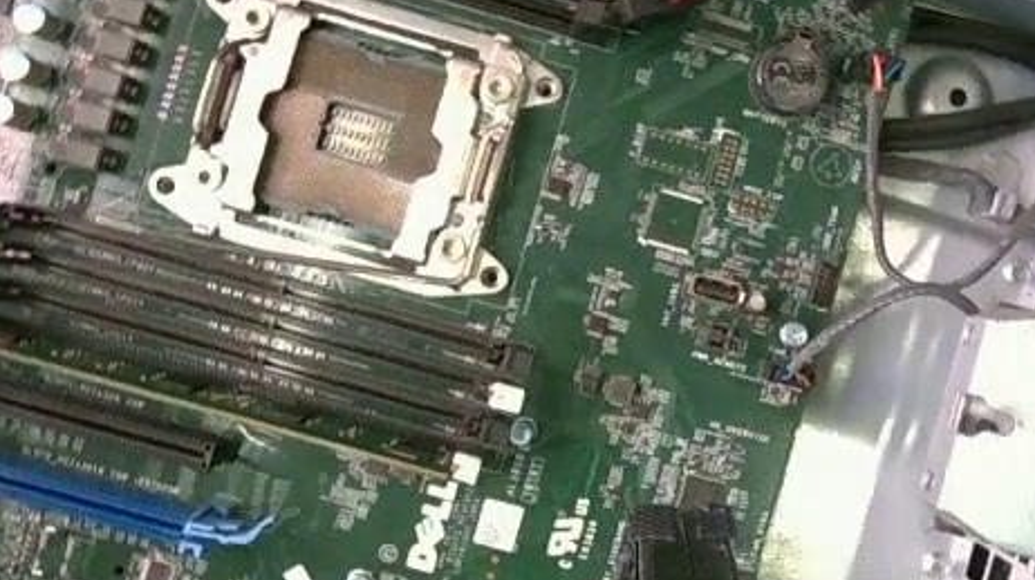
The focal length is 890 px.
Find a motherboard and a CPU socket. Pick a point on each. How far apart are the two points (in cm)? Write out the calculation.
Motherboard: at (364, 269), depth ≈ 24.6 cm
CPU socket: at (355, 124), depth ≈ 24.8 cm
Offset across the image ≈ 4.1 cm
Depth offset = 24.8 - 24.6 = 0.2 cm
Total distance = sqrt(offset across the image^2 + depth offset^2) = sqrt(4.1^2 + 0.2^2) = 4.1 cm
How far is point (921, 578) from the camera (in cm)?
26.5
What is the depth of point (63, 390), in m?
0.243
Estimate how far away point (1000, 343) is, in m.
0.177
